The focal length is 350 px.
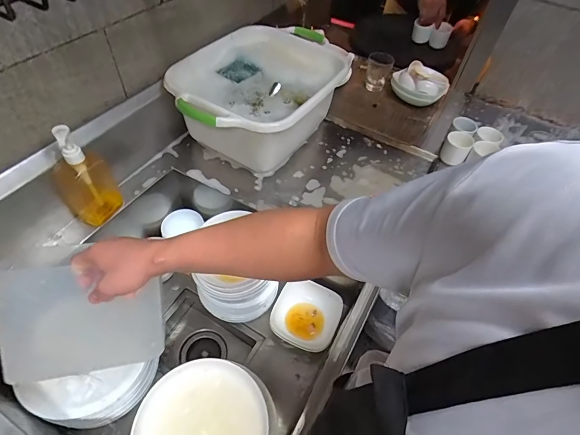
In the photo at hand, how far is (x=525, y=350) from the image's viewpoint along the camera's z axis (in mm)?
172

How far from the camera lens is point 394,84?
3.457 ft

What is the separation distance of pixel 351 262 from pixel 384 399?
0.519 ft

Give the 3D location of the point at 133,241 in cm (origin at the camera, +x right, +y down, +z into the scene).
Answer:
(-22.1, 3.3, 49.1)

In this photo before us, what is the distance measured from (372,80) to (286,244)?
897 mm

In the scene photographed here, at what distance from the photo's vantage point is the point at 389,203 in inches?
13.07

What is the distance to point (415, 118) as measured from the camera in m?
1.045

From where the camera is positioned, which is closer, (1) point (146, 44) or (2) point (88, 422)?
(2) point (88, 422)

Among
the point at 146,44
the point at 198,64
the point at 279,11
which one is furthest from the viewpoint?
the point at 279,11

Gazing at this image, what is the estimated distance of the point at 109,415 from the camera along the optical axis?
63.7 centimetres

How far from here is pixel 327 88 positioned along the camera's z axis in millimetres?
825

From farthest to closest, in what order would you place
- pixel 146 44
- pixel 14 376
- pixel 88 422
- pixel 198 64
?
1. pixel 198 64
2. pixel 146 44
3. pixel 88 422
4. pixel 14 376

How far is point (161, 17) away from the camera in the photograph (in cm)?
75.7

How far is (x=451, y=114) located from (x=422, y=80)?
15.8 cm

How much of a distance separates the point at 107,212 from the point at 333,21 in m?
1.471

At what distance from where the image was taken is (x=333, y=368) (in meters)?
0.608

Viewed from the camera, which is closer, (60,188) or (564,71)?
(60,188)

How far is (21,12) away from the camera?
0.540 m

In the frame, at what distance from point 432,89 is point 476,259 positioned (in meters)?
0.956

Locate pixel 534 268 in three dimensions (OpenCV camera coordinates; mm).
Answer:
(133, 28, 189)

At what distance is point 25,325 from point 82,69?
46.9cm

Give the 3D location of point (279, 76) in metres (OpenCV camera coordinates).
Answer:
(-0.030, -0.397, 0.973)

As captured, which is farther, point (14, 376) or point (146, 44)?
point (146, 44)
